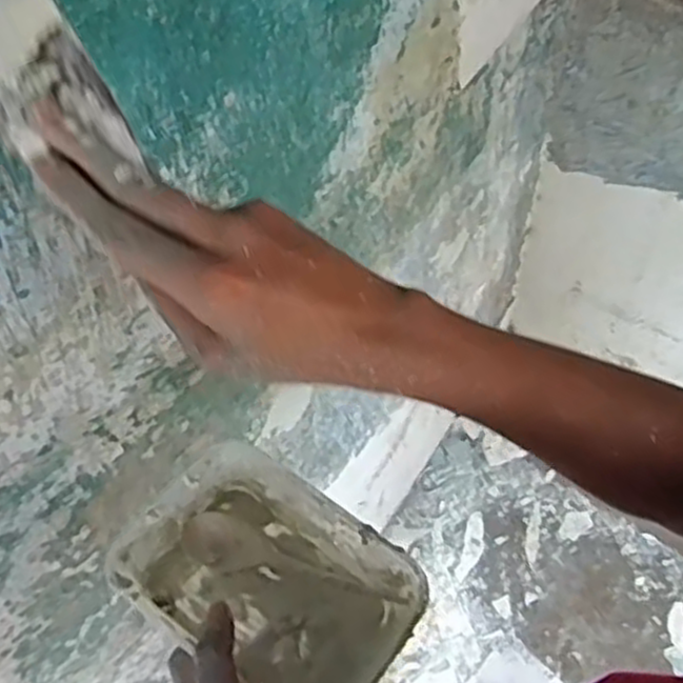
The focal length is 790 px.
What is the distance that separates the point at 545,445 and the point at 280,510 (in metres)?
0.222

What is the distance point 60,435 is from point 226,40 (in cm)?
28.1

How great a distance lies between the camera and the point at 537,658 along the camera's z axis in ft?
4.742

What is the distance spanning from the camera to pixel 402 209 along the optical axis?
0.831 meters

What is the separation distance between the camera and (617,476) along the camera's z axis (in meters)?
0.400

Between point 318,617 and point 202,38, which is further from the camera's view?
point 318,617

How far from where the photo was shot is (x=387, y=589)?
510mm

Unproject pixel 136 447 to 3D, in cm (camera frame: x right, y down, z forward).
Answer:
(-16.0, 8.2, 63.3)

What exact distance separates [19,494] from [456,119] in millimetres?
550

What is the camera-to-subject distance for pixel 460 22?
0.706 metres

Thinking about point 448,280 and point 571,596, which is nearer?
point 448,280

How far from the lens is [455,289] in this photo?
112.6 centimetres

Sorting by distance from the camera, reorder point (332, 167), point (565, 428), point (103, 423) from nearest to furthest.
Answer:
point (565, 428)
point (103, 423)
point (332, 167)

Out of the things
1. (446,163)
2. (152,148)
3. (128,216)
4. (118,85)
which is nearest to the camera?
(128,216)

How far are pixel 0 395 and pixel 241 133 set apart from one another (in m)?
0.224

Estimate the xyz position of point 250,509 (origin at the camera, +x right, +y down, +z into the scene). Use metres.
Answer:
(-0.062, 0.117, 0.560)

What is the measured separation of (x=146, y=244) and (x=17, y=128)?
69 millimetres

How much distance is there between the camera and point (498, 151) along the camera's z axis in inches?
38.98

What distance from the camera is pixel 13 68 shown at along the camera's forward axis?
313 mm

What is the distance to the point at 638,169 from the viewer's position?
106.0 centimetres

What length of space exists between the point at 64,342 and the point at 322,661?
0.254 meters

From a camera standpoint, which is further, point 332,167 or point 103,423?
point 332,167

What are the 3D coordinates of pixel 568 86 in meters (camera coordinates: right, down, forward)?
(0.304, -0.341, 1.022)
